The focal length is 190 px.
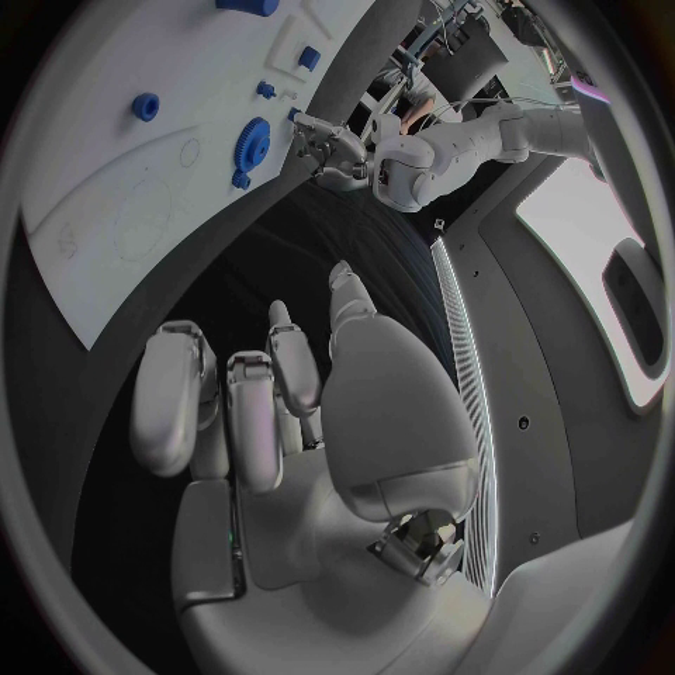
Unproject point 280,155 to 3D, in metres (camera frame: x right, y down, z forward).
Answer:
(-0.094, -0.267, 0.281)

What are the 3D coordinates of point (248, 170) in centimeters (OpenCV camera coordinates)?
(-10.9, -17.3, 19.8)

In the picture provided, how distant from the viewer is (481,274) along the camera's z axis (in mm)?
1715

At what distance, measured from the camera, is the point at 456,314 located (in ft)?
6.000

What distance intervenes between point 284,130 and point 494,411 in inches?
68.34

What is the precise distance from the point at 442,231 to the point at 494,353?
80.54 inches

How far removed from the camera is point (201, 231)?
8.29 inches

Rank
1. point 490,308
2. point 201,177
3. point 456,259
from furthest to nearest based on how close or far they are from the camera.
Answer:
1. point 456,259
2. point 490,308
3. point 201,177

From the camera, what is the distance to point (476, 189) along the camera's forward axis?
2103 millimetres

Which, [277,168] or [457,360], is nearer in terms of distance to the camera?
[277,168]

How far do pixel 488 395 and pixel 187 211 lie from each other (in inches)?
71.62

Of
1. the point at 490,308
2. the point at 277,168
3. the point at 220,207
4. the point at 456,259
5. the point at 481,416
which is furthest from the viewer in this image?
the point at 456,259

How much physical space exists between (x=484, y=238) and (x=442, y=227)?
856 millimetres

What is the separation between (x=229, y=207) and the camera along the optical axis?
0.250m

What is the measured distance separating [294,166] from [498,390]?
5.655 ft

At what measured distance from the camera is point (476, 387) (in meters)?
1.290

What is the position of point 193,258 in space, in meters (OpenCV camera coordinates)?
(-0.201, -0.092, 0.224)

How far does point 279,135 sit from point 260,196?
0.411 ft

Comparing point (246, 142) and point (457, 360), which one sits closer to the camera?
point (246, 142)

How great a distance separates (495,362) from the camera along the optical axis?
4.075ft

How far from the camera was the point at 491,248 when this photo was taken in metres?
1.679

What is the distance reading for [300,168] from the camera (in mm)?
436

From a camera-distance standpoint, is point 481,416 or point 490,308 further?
point 490,308
